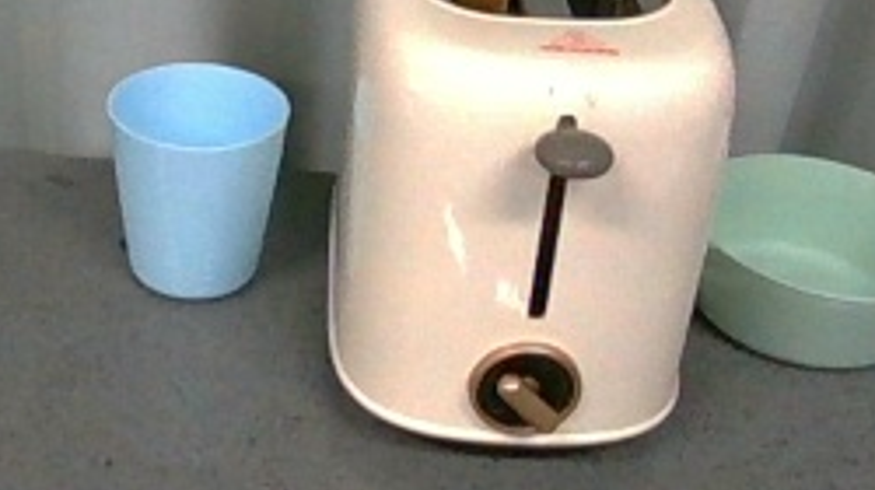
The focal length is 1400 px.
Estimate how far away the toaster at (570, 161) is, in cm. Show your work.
Real size ≈ 12.8 cm
Endpoints: (347, 139), (720, 177)
Size in the image = sqrt((720 - 347)^2 + (177 - 139)^2) = 375 px
Depth = focal length * real size / size in the image = 1400 * 12.8 / 375 = 47.8 cm
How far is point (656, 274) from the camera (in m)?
0.48
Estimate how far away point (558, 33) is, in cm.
46.8
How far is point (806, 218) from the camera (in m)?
0.67
